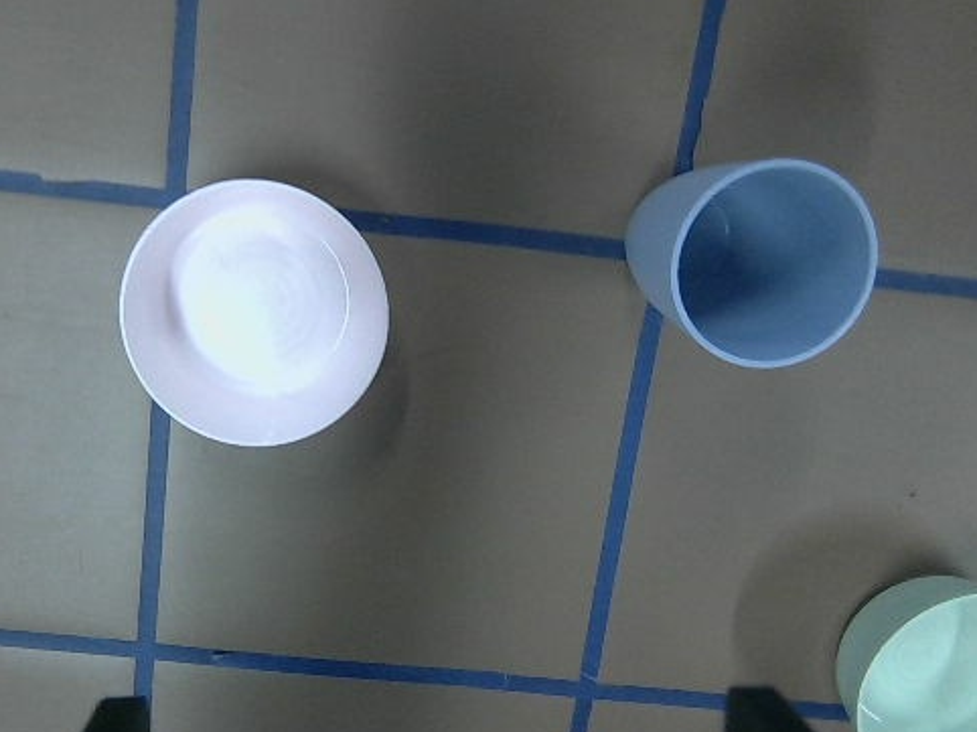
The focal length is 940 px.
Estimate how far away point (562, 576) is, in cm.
49.8
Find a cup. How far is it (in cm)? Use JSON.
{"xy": [755, 254], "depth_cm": 43.4}
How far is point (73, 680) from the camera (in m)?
0.51
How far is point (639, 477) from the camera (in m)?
0.48
